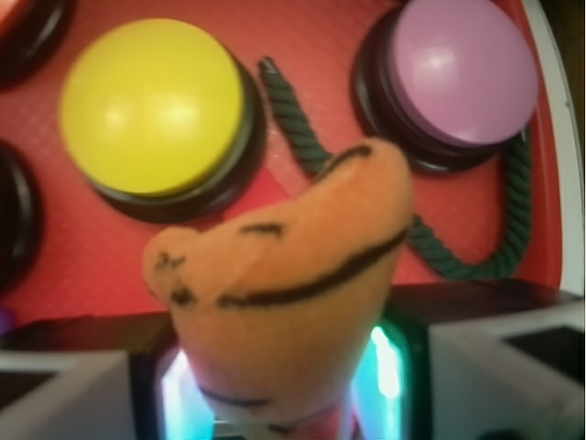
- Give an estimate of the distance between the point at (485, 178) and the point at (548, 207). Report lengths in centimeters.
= 3.4
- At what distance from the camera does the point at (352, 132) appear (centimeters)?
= 15.2
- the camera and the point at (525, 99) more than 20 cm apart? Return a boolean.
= false
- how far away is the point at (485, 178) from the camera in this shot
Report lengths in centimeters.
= 15.6
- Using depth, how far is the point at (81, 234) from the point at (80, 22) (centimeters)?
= 11.0
